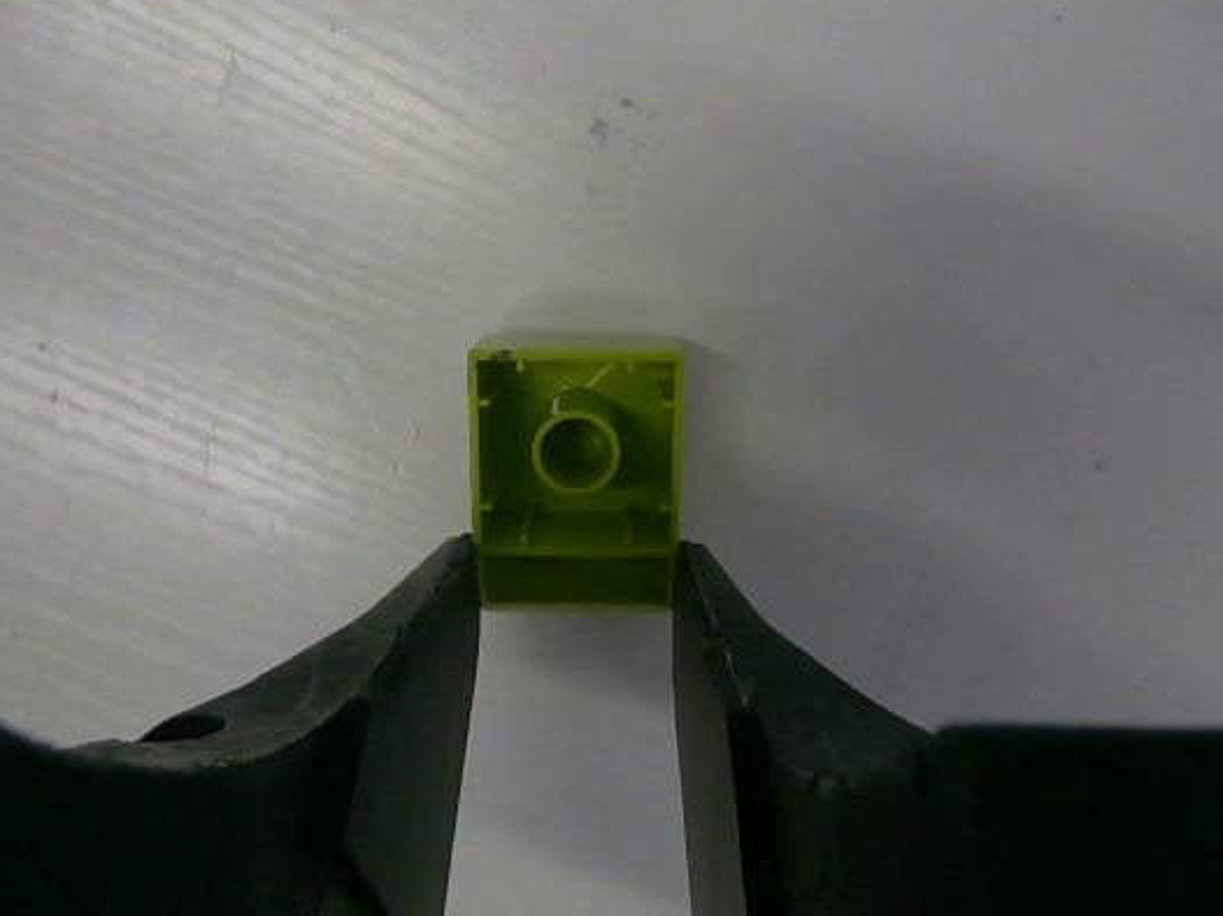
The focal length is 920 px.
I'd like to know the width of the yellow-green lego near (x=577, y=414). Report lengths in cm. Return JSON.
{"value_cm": 3.2}

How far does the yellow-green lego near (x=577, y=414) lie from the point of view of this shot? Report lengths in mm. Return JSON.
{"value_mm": 135}

